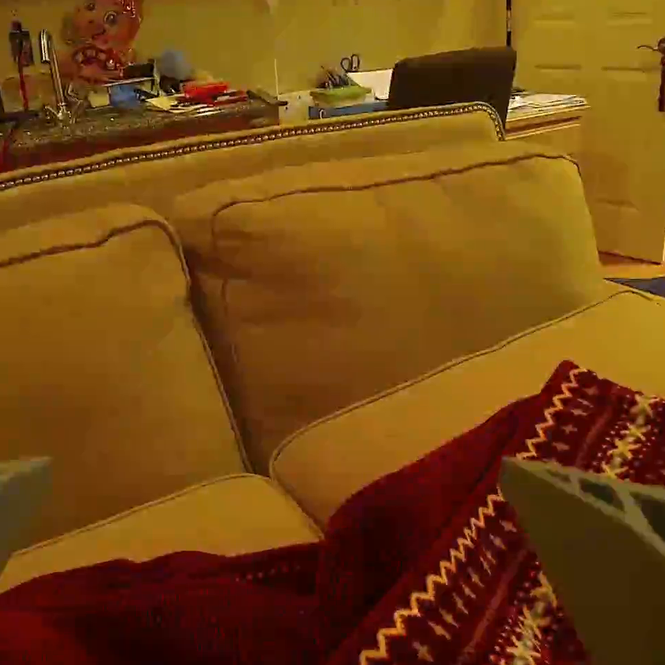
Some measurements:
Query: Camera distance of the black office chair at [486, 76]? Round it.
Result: About 68 inches from the camera.
